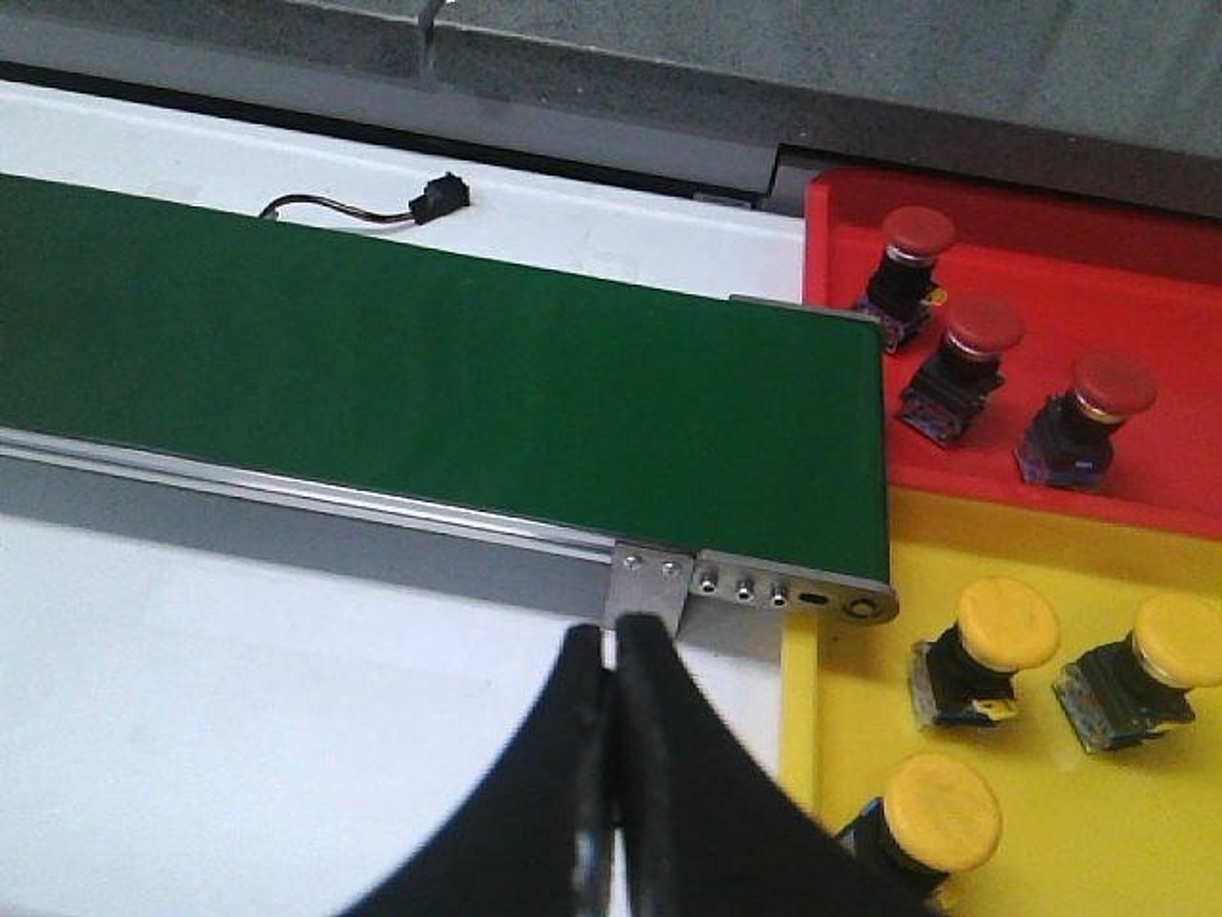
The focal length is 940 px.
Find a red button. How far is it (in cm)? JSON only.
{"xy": [919, 230], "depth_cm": 49.7}
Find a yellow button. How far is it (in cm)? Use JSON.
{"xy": [940, 807], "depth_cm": 30.7}
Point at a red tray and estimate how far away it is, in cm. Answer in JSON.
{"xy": [1096, 276], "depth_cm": 60.3}
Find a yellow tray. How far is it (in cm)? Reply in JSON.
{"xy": [1114, 831], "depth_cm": 38.1}
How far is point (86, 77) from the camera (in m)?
0.65
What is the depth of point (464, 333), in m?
0.44
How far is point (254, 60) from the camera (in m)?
0.61
